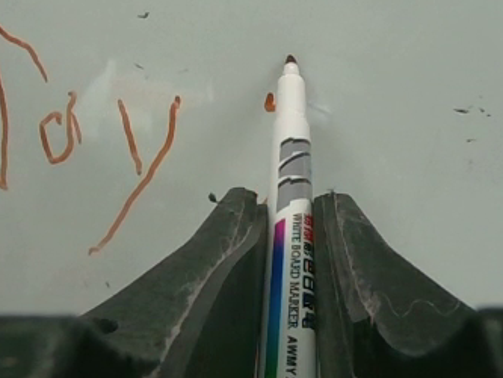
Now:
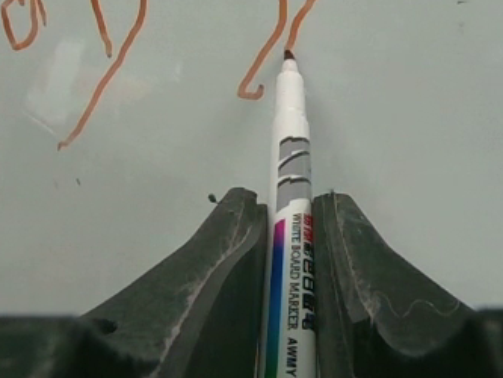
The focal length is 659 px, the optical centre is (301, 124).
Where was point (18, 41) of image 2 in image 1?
[55, 156]
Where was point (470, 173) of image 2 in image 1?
[477, 294]
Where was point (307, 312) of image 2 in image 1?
moved
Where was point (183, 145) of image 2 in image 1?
hidden
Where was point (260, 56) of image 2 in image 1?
hidden
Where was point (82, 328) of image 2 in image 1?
on the gripper
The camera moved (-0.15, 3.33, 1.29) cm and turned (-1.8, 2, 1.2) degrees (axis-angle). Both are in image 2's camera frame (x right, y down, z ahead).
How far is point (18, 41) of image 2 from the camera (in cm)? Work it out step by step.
Match in image 1: (55, 156)
Lens distortion: small
Corrected for the turn = (55, 156) rotated by (1.8, -2, -1.2) degrees = (29, 141)
Shift in y = 141 − 41 = 100 px
Pixels from centre = 141 − 124 = 17 px
Depth = (focal length × move down − pixels from centre × move ahead) ÷ shift = (659 × 3.33 − 17 × 1.29) ÷ 100 = (2194.47 − 21.93) ÷ 100 = 2172.54 ÷ 100 = 21.7 cm
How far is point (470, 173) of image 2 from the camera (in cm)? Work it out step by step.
Match in image 1: (477, 294)
Lens distortion: small
Corrected for the turn = (477, 294) rotated by (1.8, -2, -1.2) degrees = (455, 267)
Shift in y = 267 − 173 = 94 px
Pixels from centre = 267 − 124 = 143 px
Depth = (focal length × move down − pixels from centre × move ahead) ÷ shift = (659 × 3.33 − 143 × 1.29) ÷ 94 = (2194.47 − 184.47) ÷ 94 = 2010 ÷ 94 = 21.4 cm
